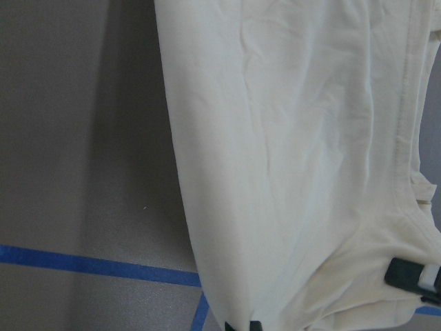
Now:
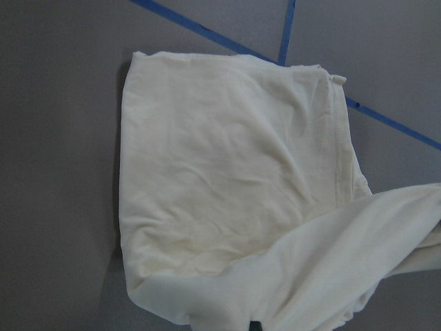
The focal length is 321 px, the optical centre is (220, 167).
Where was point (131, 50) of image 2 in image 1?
out of view
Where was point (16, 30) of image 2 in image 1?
out of view
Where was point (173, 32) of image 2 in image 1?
out of view
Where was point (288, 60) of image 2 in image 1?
out of view
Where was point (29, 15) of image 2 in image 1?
out of view
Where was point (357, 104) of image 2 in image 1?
out of view
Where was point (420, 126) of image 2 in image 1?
out of view
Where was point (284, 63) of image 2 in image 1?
out of view
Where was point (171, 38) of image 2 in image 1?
out of view
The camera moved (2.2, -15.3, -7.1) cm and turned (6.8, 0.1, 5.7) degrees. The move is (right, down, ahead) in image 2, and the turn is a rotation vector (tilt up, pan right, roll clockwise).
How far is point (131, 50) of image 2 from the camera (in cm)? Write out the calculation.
Same point in image 1: out of view, so can't triangulate
Depth ≈ 28.8 cm
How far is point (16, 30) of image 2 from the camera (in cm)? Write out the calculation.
Same point in image 1: out of view, so can't triangulate
Depth ≈ 24.9 cm
